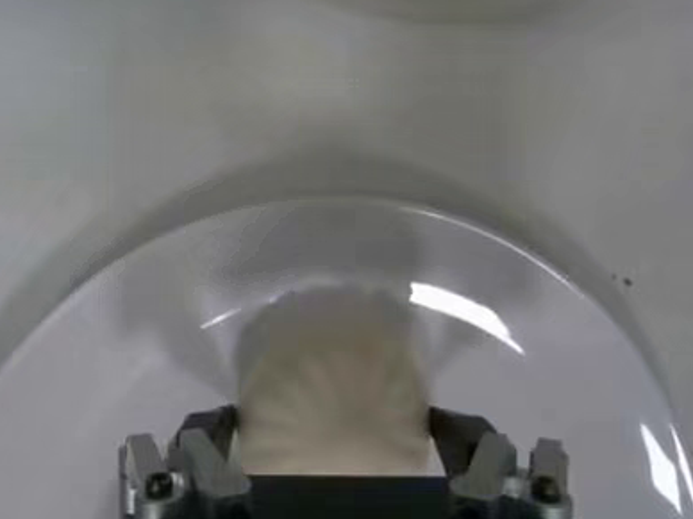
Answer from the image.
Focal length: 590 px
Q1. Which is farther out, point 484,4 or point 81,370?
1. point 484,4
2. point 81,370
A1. 1. point 484,4

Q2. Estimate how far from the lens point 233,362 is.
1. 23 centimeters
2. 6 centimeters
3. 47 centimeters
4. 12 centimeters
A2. 1. 23 centimeters

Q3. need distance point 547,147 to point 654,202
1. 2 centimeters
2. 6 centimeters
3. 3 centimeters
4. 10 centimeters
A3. 2. 6 centimeters

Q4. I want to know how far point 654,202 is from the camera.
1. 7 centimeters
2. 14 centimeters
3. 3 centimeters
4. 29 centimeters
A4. 4. 29 centimeters

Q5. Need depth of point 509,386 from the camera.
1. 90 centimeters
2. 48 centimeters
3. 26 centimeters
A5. 3. 26 centimeters

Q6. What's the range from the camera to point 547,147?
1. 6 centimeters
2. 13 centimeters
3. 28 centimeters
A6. 3. 28 centimeters

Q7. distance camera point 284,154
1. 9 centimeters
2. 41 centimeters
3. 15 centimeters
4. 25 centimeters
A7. 4. 25 centimeters

